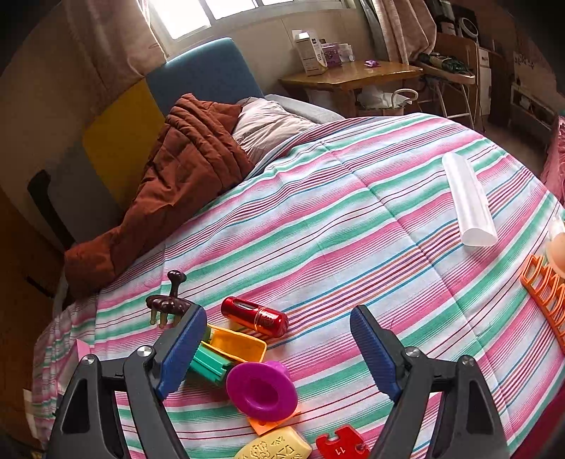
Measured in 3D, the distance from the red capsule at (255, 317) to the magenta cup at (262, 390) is 70 mm.
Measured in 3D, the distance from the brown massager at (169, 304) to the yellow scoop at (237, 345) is 82 mm.
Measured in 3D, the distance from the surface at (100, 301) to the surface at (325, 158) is 495 mm.
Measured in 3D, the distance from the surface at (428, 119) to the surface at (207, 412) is 614 mm.
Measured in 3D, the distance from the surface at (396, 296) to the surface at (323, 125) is 357 mm.
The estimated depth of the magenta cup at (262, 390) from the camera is 137 mm.
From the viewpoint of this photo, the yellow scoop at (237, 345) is 191 mm away.
